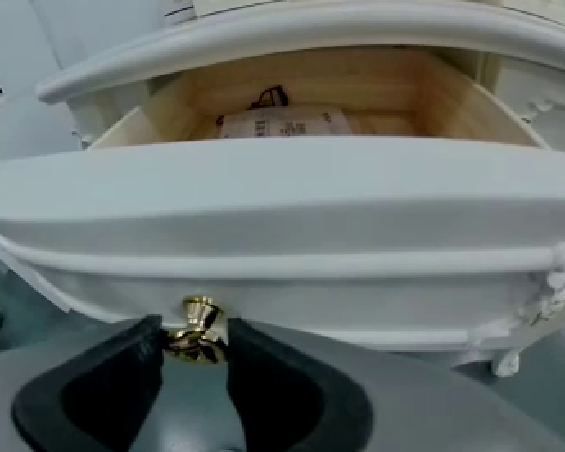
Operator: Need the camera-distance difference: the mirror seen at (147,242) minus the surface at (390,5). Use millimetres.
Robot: Not in view.
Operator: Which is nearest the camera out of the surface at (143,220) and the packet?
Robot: The surface at (143,220).
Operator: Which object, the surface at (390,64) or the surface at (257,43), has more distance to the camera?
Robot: The surface at (390,64).
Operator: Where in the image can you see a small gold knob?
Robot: (195,323)
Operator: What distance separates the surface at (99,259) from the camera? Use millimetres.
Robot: 88 mm.
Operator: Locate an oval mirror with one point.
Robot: Not in frame.
